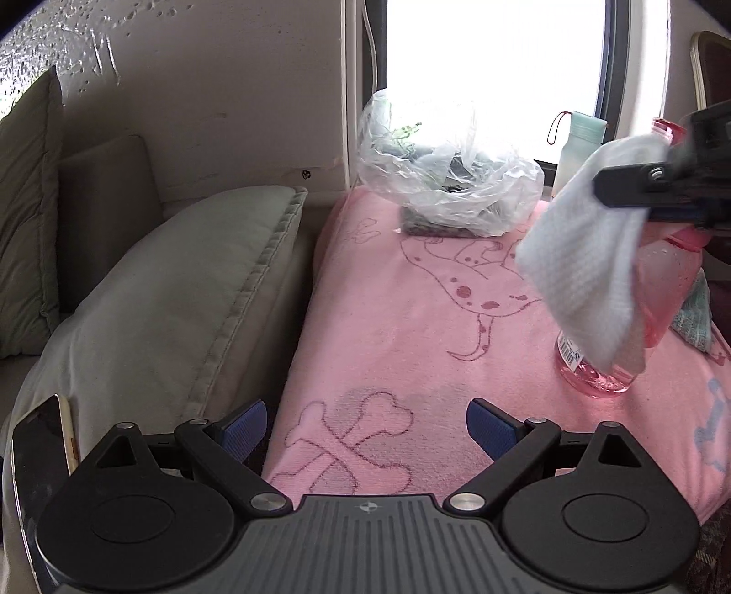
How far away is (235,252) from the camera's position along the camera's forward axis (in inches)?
11.63

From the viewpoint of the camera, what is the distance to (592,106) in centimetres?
44.9

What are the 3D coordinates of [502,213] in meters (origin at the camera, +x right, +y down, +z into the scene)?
(0.140, -0.108, 0.322)

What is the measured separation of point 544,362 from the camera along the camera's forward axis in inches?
8.58

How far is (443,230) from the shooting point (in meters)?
0.346

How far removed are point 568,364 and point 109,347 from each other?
0.338 metres

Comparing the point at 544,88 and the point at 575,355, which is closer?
the point at 575,355

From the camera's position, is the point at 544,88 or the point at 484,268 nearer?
the point at 484,268

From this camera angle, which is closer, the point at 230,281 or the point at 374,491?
the point at 374,491

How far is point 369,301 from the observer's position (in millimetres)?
271

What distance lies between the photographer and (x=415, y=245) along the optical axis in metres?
0.337

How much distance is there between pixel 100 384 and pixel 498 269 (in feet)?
1.162

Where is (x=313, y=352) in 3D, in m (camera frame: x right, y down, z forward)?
(-0.040, 0.025, 0.242)

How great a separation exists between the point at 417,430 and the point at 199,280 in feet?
0.691

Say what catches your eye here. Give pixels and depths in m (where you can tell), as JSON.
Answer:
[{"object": "white cloth", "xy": [590, 256]}, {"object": "pink towel", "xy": [411, 347], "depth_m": 0.232}, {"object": "pink bottle", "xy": [595, 375]}, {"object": "pale bottle", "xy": [578, 151], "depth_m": 0.375}, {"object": "clear plastic bag", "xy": [447, 182]}]

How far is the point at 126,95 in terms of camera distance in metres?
0.361

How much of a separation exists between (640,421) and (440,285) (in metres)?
0.201

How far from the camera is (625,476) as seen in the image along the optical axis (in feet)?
0.176
